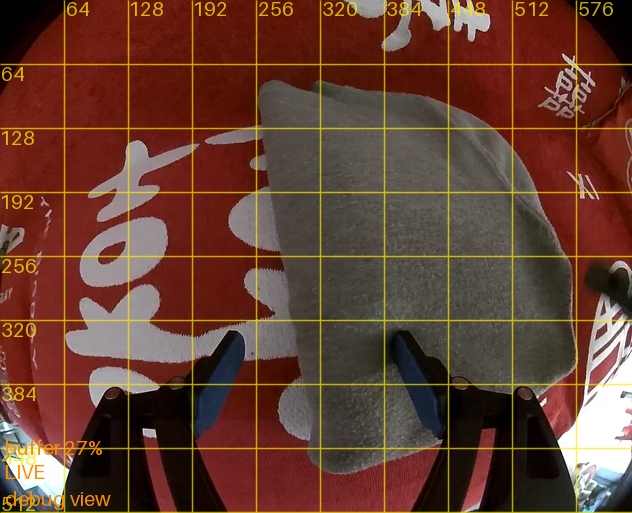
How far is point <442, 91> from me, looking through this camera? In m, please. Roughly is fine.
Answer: 0.20
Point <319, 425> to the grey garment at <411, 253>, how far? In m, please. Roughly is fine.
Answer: 0.10
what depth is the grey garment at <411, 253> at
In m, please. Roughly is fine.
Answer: 0.12
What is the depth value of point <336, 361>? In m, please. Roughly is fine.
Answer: 0.10
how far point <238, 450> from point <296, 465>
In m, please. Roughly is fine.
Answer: 0.04
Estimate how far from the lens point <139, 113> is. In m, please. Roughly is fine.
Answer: 0.16
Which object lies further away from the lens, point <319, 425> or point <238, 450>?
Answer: point <238, 450>
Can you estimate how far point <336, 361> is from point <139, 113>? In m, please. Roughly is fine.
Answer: 0.29
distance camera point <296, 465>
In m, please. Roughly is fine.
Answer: 0.12
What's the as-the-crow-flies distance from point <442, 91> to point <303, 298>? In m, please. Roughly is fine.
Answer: 0.27
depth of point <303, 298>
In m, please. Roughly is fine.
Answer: 0.12
